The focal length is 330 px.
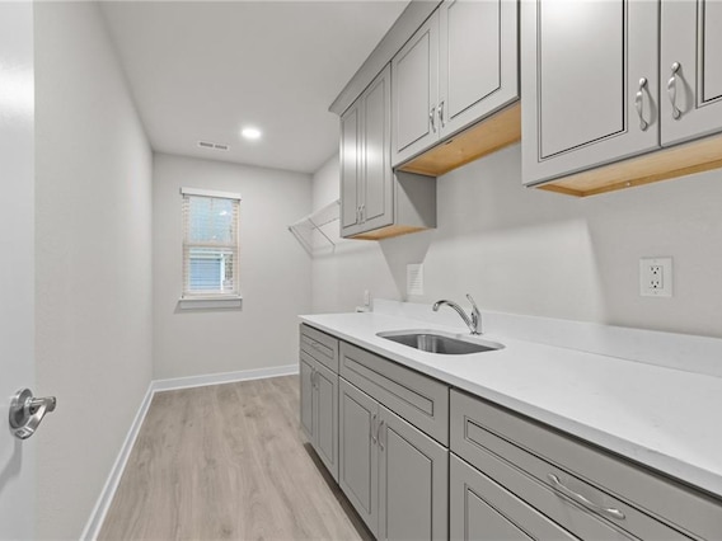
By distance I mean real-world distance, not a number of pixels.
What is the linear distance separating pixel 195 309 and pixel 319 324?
2.31 m

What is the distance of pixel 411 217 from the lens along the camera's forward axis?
6.47 ft

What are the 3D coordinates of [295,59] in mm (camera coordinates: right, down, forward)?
(-420, -1337, 2075)

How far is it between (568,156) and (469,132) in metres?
0.51

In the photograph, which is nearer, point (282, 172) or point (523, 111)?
point (523, 111)

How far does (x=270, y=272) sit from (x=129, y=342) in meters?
1.92

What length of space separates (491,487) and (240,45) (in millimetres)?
2424

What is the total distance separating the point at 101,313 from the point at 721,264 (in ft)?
8.06

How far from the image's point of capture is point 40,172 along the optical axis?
102cm

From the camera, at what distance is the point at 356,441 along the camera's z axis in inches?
62.1

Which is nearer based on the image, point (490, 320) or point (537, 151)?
point (537, 151)

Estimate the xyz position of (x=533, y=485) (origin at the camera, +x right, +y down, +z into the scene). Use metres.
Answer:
(0.39, 0.50, 0.78)

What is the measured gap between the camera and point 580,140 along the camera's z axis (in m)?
1.01

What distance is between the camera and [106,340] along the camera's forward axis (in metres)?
1.74

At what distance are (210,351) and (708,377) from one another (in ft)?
12.9

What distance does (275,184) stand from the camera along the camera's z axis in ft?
13.5

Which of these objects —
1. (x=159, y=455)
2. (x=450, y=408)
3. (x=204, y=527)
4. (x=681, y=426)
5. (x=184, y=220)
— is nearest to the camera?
(x=681, y=426)

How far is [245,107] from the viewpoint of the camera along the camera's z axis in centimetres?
261

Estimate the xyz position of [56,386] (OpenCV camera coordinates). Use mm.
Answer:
(-1088, 415, 1125)

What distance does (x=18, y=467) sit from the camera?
549 mm

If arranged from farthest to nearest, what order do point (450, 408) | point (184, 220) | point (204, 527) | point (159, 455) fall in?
point (184, 220), point (159, 455), point (204, 527), point (450, 408)

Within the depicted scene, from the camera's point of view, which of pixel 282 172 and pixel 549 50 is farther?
pixel 282 172

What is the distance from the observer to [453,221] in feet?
6.34
